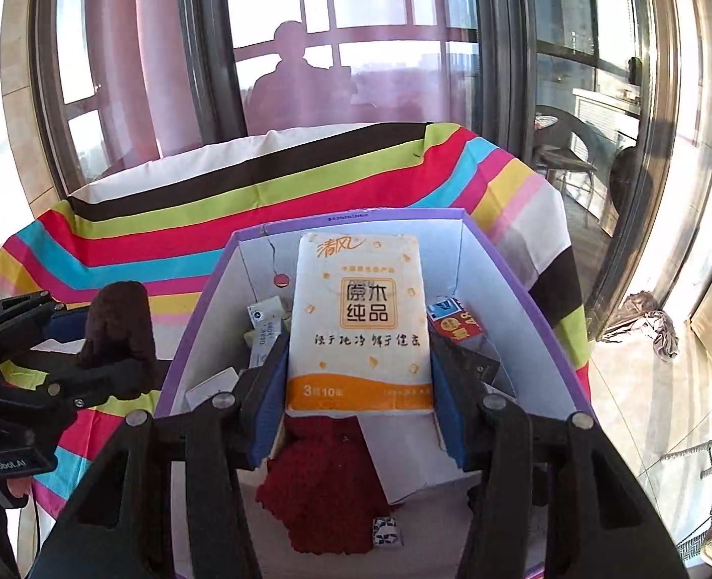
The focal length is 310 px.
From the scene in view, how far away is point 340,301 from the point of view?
115 mm

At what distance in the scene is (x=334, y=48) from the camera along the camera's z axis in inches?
17.76

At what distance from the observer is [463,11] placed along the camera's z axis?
0.40 metres

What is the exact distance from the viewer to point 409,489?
0.512ft

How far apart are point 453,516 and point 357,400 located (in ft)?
0.56

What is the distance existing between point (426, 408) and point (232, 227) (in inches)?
19.37

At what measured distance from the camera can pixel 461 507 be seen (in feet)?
0.59

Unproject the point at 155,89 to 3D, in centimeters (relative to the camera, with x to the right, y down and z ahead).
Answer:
(-48.1, -45.9, 50.2)

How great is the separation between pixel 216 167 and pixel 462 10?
572 mm

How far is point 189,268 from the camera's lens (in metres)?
0.46

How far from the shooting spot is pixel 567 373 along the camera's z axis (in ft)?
0.47

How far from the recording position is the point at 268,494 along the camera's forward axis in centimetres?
16.0

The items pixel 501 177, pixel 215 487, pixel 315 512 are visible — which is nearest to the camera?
pixel 215 487

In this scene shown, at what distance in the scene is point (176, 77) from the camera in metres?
0.48

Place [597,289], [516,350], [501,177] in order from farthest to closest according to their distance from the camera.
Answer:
[597,289] > [501,177] > [516,350]

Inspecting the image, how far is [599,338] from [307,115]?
4.325 ft

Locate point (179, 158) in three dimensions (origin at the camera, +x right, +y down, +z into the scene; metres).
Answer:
(-0.327, -0.234, 0.463)

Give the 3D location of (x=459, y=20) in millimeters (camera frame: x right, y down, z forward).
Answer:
(205, -524, 412)

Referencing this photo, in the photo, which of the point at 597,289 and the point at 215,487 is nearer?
the point at 215,487

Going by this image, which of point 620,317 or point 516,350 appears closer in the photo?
point 516,350

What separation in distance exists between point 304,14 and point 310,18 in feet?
0.05

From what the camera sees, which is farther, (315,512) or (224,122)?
(224,122)

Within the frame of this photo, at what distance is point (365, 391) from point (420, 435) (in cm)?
10.3
